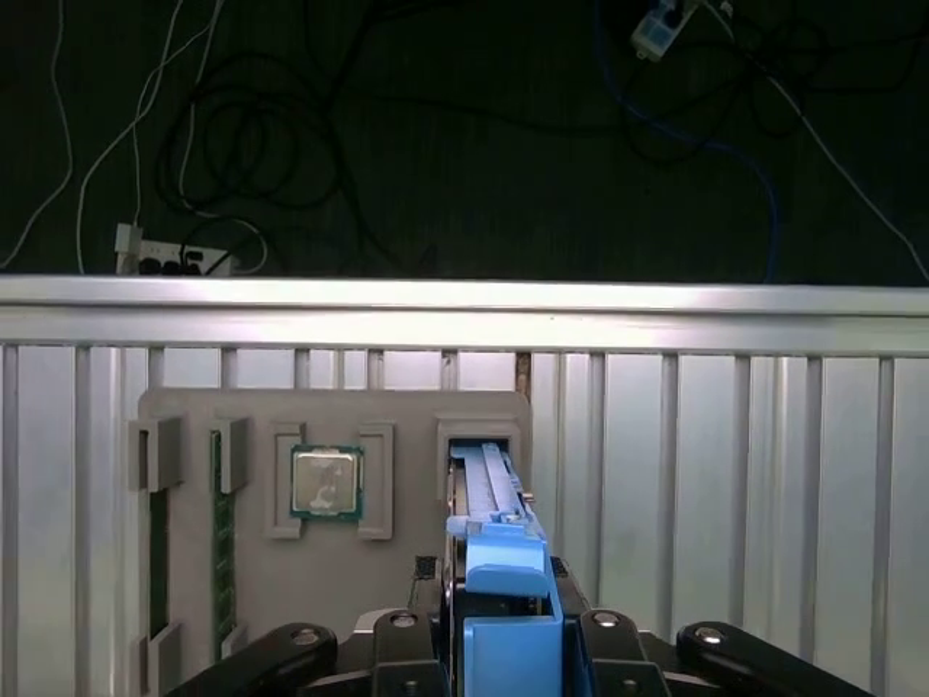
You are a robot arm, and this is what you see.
(1) Would the disk need a longer hook than the processor chip near (327, 484) to pull it in to the camera?
Solution: no
(2) To stop the processor chip near (327, 484) from being pushed sideways into the disk, which side of the processor chip near (327, 484) should a stopper go on, right or left, as the camera sees it?
Solution: right
(3) If you moved straight from the lens to each object at the same pace, which trip, to the processor chip near (327, 484) or the disk, would be slower?
Solution: the processor chip
(4) If the picture were rotated 90 degrees clockwise, would the disk appear above or below the processor chip near (327, 484)?
Solution: below
